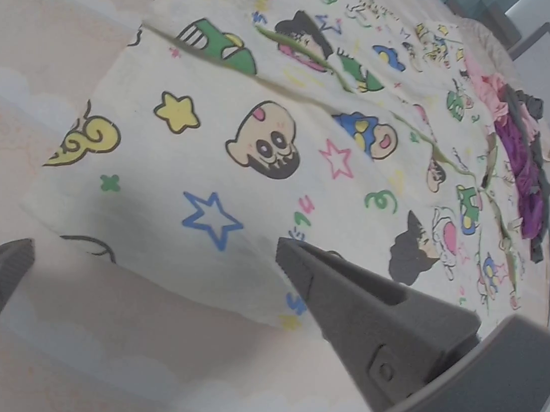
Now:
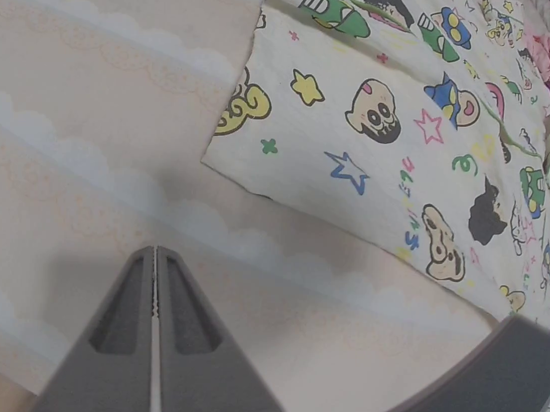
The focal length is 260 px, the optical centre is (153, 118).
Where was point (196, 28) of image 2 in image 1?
[48, 68]
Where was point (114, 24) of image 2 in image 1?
out of view
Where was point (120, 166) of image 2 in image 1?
out of view
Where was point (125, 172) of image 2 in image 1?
out of view
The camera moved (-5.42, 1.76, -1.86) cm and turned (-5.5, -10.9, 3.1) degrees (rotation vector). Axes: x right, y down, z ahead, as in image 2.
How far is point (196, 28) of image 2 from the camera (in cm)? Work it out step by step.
Same point in image 1: (48, 68)
Lens distortion: small
Corrected for the turn = (48, 68) rotated by (5.5, 10.9, -3.1) degrees = (97, 49)
Disparity in x = 97 - 196 = -99 px
Pixels from centre = 97 - 153 = -56 px
Depth = (focal length * move right - pixels from centre * move ahead) / disparity = (260 * (-5.42) - (-56) * (-1.86)) / (-99) = (-1409.2 - 104.16) / (-99) = -1513.36 / (-99) = 15.3 cm
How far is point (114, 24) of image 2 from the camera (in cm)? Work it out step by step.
Same point in image 1: out of view, so can't triangulate
Depth by eye: about 14.6 cm
